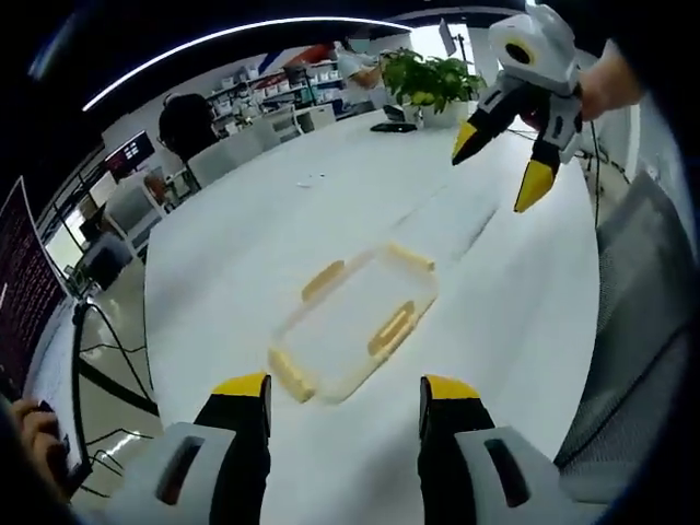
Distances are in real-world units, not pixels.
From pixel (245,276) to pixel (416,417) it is 29cm.
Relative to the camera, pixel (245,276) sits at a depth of 32cm.
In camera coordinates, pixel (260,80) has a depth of 360cm.
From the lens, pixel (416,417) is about 16cm away.
